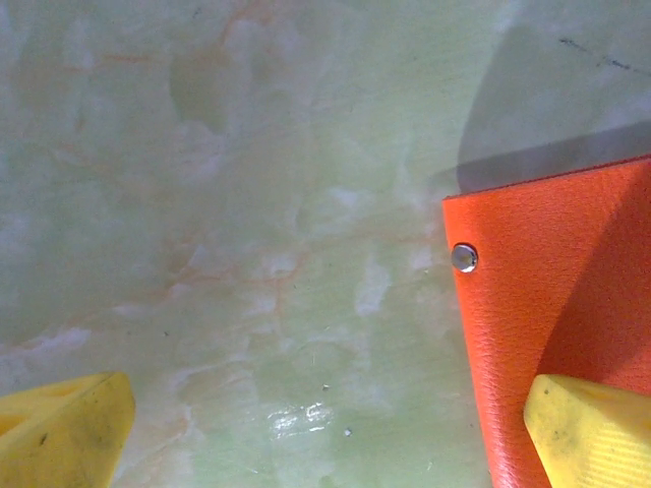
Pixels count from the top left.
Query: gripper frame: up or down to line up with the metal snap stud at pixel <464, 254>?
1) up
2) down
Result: 1
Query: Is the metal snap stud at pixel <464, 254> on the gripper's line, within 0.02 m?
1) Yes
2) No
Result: 2
